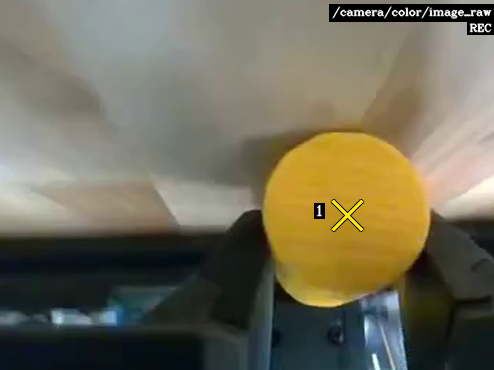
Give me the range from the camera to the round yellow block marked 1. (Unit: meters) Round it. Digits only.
0.08
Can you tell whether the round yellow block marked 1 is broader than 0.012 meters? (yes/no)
Yes.
